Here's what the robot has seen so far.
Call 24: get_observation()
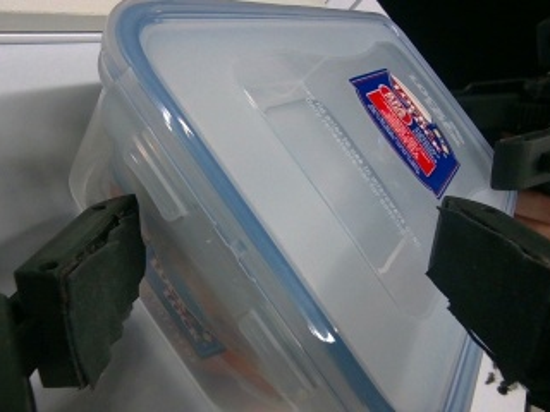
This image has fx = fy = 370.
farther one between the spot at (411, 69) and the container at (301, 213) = The spot at (411, 69)
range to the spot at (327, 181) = 3.8 inches
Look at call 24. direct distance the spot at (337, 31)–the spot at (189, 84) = 3.5 inches
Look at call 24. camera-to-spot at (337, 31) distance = 5.8 inches
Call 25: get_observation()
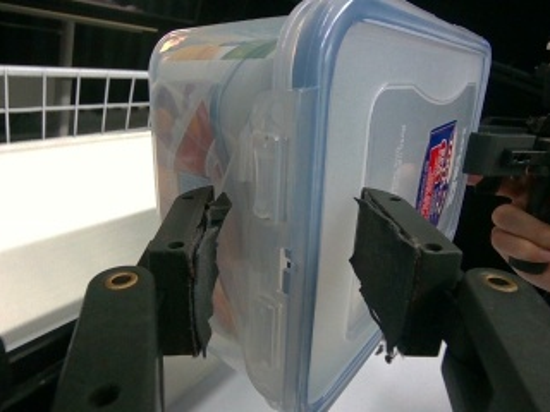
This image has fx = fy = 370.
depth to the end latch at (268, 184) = 4.0 inches
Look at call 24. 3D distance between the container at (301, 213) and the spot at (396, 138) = 2.5 inches
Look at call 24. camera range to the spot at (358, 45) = 6.0 inches
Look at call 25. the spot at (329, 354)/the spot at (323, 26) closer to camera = The spot at (323, 26)
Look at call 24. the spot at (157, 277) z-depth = 3.9 inches
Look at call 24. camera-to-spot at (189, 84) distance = 3.2 inches
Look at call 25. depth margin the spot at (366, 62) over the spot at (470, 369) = 1.7 inches
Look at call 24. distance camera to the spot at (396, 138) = 5.1 inches
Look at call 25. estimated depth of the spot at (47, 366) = 2.5 inches
